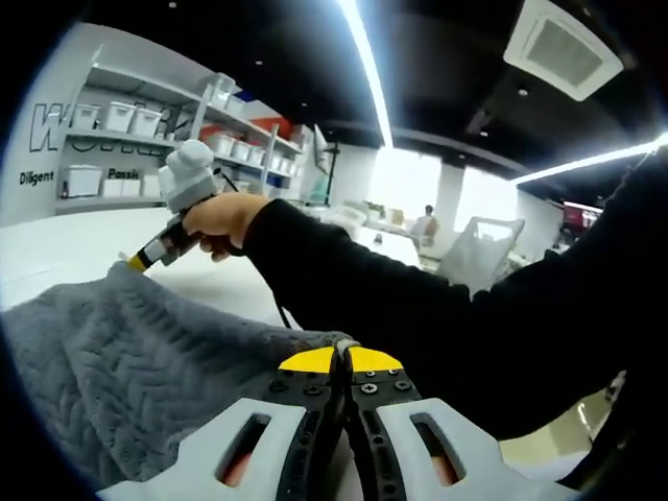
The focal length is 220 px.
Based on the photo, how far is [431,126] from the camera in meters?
3.708

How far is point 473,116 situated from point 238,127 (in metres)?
3.788

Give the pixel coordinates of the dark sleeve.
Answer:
(419,313)

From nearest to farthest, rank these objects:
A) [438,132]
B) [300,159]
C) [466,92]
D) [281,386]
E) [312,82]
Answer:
[281,386], [466,92], [312,82], [438,132], [300,159]

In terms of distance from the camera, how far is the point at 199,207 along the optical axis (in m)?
0.197

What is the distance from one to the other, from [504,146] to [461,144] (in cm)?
99.6

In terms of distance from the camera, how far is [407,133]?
4.113m

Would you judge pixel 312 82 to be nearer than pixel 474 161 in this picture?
Yes

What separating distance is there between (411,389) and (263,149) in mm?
3813

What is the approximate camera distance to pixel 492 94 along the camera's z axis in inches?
75.94

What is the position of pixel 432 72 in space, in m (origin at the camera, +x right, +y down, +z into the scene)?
(1.258, -2.363, 2.034)

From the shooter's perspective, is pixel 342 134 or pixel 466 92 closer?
pixel 466 92

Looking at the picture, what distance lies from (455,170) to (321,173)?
428.7 centimetres

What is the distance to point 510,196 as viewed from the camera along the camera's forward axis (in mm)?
4172

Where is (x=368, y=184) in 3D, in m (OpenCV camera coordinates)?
(0.754, -1.609, 5.226)

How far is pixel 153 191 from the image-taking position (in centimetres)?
167.0

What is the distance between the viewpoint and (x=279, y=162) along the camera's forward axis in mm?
3636

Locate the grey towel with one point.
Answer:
(125, 365)

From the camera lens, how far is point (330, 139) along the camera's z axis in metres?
5.196
